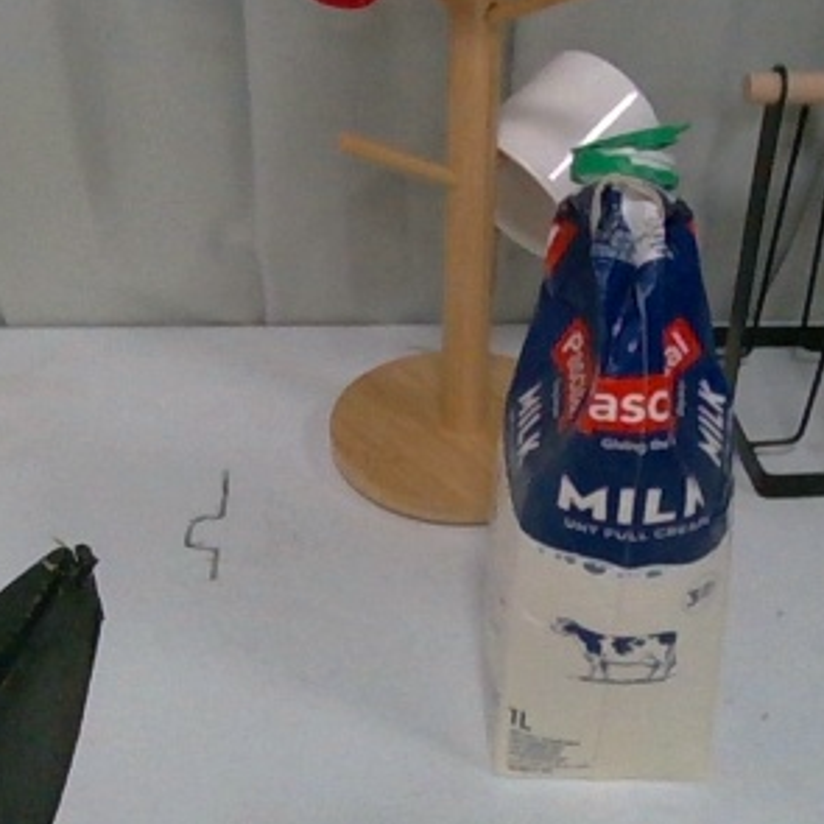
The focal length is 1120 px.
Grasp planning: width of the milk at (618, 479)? 6.7 centimetres wide.
